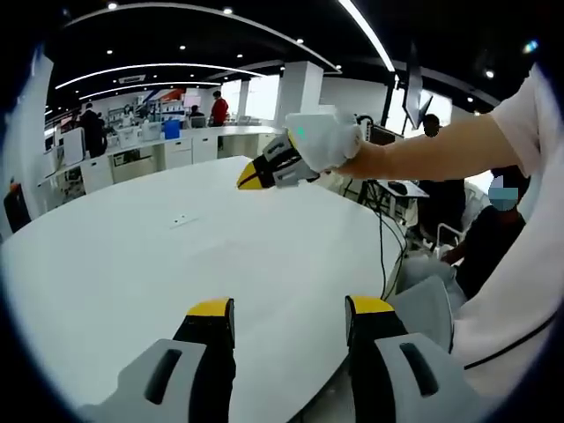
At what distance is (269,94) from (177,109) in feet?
10.807

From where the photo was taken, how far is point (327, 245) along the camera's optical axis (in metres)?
0.551

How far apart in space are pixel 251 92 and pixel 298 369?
672.4cm

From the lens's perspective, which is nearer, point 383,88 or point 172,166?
point 172,166

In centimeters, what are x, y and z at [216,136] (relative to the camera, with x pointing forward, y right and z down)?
(250.4, -107.3, -113.5)

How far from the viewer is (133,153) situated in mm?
3714

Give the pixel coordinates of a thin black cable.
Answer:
(382, 256)

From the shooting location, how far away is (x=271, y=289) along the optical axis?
1.269ft

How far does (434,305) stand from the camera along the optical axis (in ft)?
0.726

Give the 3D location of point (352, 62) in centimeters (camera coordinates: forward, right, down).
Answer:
(312.4, 151.9, -350.6)

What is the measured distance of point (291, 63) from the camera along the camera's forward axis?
3612 millimetres

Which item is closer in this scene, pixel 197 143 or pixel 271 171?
pixel 271 171

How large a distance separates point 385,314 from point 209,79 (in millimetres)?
7714

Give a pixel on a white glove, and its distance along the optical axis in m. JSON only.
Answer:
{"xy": [327, 140], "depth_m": 0.179}

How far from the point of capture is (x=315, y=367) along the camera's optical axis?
9.29 inches

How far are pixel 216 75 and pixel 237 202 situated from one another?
688.8 centimetres

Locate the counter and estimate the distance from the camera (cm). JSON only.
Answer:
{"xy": [220, 256], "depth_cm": 44.8}

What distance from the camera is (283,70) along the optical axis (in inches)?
173.52

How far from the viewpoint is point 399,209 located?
230.9 centimetres

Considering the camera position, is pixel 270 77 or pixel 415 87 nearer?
pixel 415 87

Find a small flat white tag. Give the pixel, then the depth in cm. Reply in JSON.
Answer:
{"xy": [181, 219], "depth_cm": 55.1}
